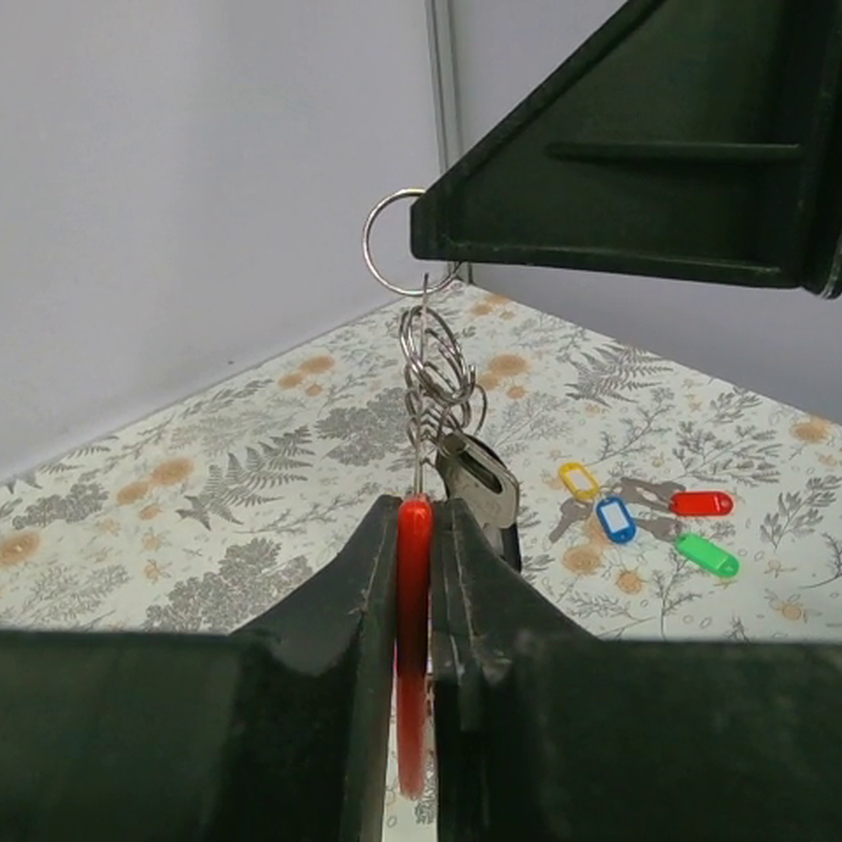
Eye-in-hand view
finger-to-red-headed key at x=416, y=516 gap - 1 inch
